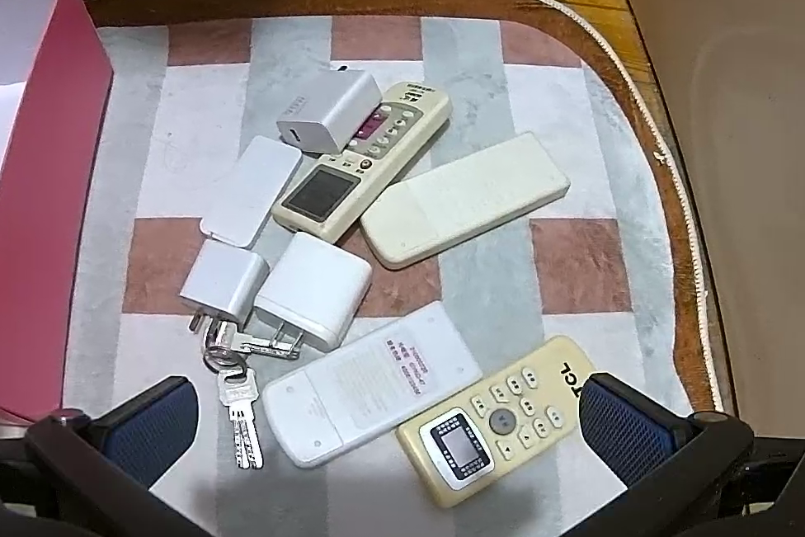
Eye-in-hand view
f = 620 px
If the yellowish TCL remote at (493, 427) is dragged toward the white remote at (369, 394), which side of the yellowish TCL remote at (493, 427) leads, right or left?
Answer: left
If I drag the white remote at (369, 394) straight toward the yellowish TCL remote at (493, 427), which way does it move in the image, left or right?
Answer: right
